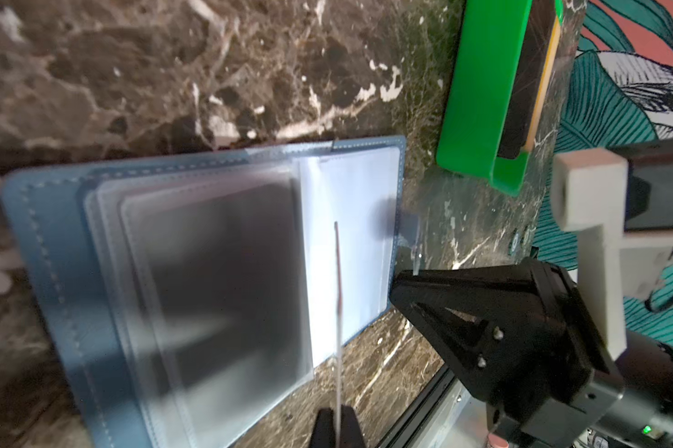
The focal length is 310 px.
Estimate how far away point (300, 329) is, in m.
0.137
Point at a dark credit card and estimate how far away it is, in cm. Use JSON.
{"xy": [338, 292], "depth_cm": 15.4}
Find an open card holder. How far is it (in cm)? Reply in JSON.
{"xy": [60, 266], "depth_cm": 7.2}
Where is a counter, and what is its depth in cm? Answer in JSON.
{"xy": [143, 76], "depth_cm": 8.1}
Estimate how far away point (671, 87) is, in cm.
50.5
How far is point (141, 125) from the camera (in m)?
0.083
